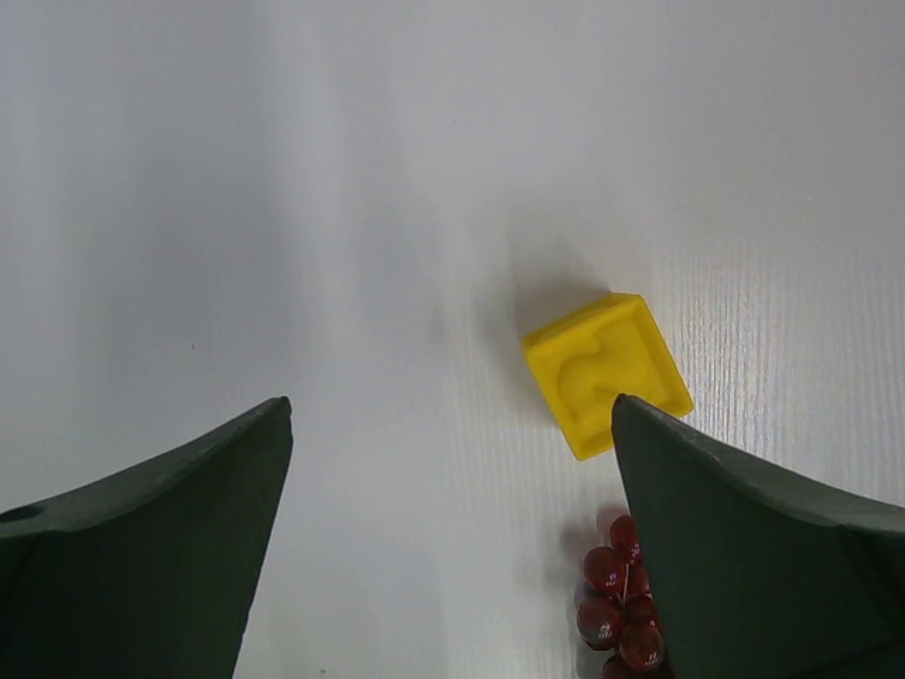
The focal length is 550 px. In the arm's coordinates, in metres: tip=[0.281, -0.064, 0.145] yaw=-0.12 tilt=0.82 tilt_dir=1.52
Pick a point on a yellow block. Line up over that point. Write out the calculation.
Yellow block: pixel (605, 371)
Where the gripper would land: (472, 360)
Offset right in the picture ≈ 0.058 m
Offset up in the picture ≈ 0.000 m
Picture right, in the arm's axes = (cos(yaw), sin(yaw)) = (cos(-0.12), sin(-0.12)) = (0.993, -0.120)
Picture up, in the arm's axes = (-sin(yaw), cos(yaw)) = (0.120, 0.993)
Move = offset right × picture right + offset up × picture up = 0.058 × (0.993, -0.120) + 0.000 × (0.120, 0.993) = (0.058, -0.007) m
Target = tip + move = (0.281, -0.064) + (0.058, -0.007) = (0.339, -0.071) m
Length of the move = √(0.058² + (-0.007)²) = 0.058 m
Lined up to begin with (within 0.02 m)? 0.058 ≥ 0.02, so no
